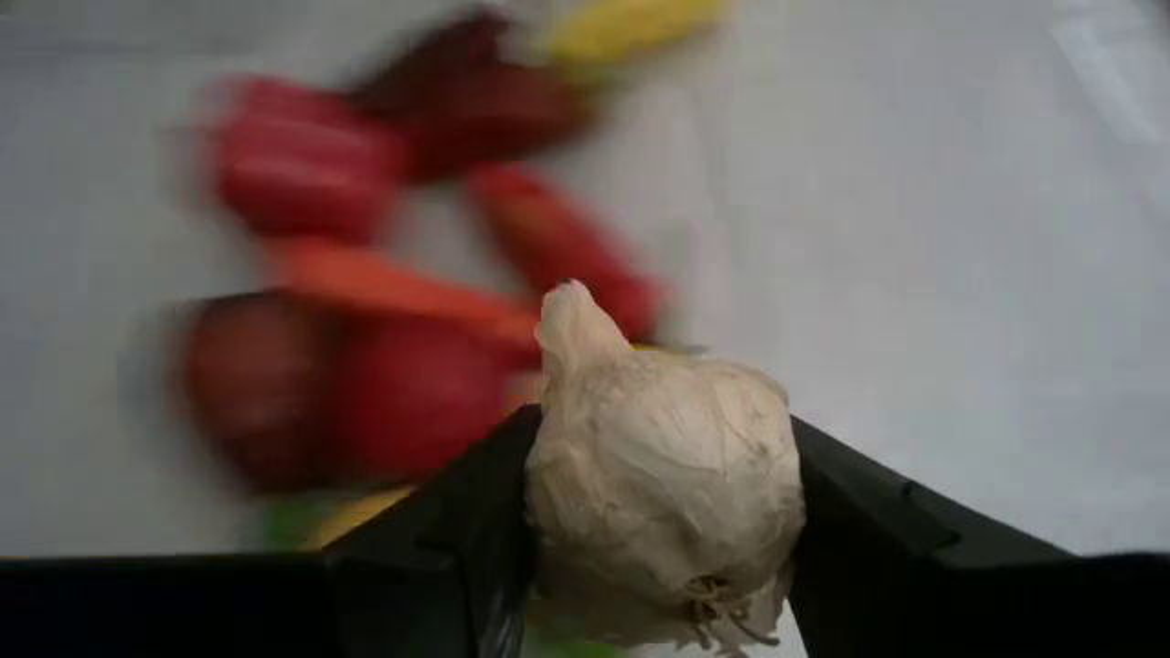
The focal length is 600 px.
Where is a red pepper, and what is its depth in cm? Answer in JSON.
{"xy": [311, 161], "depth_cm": 25.5}
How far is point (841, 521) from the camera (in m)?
0.07
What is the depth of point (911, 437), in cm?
25.5
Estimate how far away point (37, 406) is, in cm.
27.0
